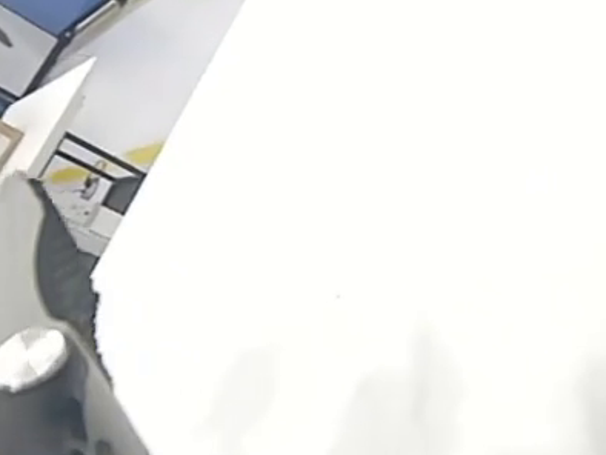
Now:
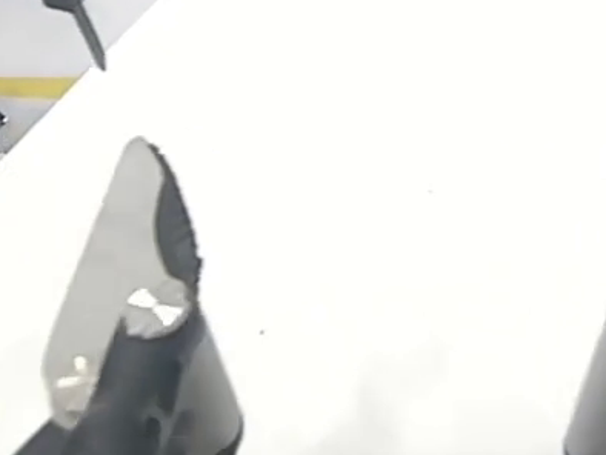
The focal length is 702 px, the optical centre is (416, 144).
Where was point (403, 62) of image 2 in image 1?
[424, 26]
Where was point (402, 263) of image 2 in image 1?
[440, 209]
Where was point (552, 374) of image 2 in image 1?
[576, 276]
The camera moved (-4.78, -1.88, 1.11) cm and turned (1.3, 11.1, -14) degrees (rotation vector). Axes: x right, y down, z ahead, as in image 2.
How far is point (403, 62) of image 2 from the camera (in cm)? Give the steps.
Match in image 1: (424, 26)
Lens distortion: small
With the camera's turn undone = (424, 26) rotated by (-1.3, -11.1, 14) degrees = (315, 30)
Disparity in x = 315 - 403 = -88 px
Pixels from centre = 315 - 416 = -101 px
Depth = (focal length × move right - pixels from centre × move ahead) / disparity = (702 × (-4.78) - (-101) × 1.11) / (-88) = (-3355.56 - (-112.11)) / (-88) = -3243.45 / (-88) = 36.9 cm
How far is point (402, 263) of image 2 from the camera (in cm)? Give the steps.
Match in image 1: (440, 209)
Lens distortion: small
With the camera's turn undone = (440, 209) rotated by (-1.3, -11.1, 14) degrees = (285, 213)
Disparity in x = 285 - 402 = -117 px
Pixels from centre = 285 - 416 = -131 px
Depth = (focal length × move right - pixels from centre × move ahead) / disparity = (702 × (-4.78) - (-131) × 1.11) / (-117) = (-3355.56 - (-145.41)) / (-117) = -3210.15 / (-117) = 27.4 cm
